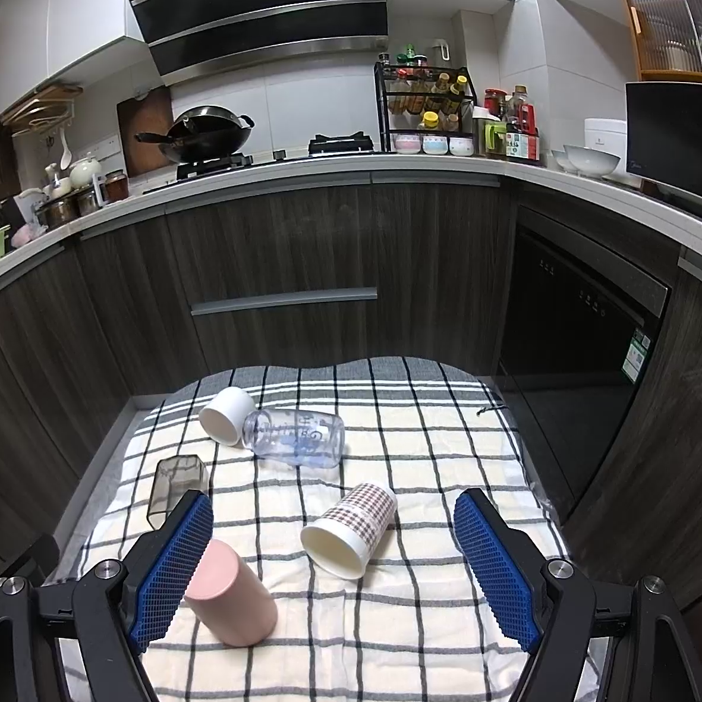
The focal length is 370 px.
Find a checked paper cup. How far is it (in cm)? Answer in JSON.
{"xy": [352, 535], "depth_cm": 31.5}
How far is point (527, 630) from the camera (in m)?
0.060
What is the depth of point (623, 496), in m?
0.480
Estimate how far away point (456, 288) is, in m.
1.024
